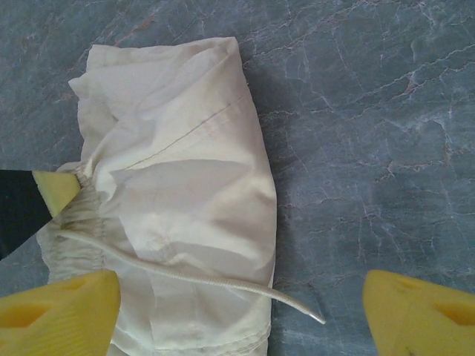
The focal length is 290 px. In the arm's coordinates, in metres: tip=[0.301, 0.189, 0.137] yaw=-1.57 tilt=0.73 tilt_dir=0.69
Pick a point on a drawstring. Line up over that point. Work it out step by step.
Drawstring: at (192, 278)
Spot straight below the gripper: (327, 240)
Gap right in the picture ≈ -0.072 m
Gap up in the picture ≈ -0.022 m
Picture right, in the arm's axes = (cos(yaw), sin(yaw)) = (cos(-1.57), sin(-1.57)) = (0.001, -1.000)
Picture up, in the arm's axes = (-sin(yaw), cos(yaw)) = (1.000, 0.001)
Move = gap right * picture right + gap up * picture up = -0.072 * (0.001, -1.000) + (-0.022) * (1.000, 0.001) = (-0.022, 0.072) m
Target = tip + move = (0.301, 0.189) + (-0.022, 0.072) = (0.279, 0.261) m
Length of the move = sqrt((-0.022)^2 + 0.072^2) = 0.075 m
Lined up already (within 0.02 m)? 0.075 >= 0.02, so no
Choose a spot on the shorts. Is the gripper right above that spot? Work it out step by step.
Shorts: at (186, 185)
Spot straight below the gripper: (327, 240)
Gap right in the picture ≈ -0.078 m
Gap up in the picture ≈ 0.037 m
Picture right, in the arm's axes = (cos(yaw), sin(yaw)) = (cos(-1.57), sin(-1.57)) = (0.001, -1.000)
Picture up, in the arm's axes = (-sin(yaw), cos(yaw)) = (1.000, 0.001)
Move = gap right * picture right + gap up * picture up = -0.078 * (0.001, -1.000) + 0.037 * (1.000, 0.001) = (0.037, 0.078) m
Target = tip + move = (0.301, 0.189) + (0.037, 0.078) = (0.338, 0.267) m
Length of the move = sqrt(0.037^2 + 0.078^2) = 0.086 m
Lined up (within 0.02 m)? 0.086 >= 0.02, so no
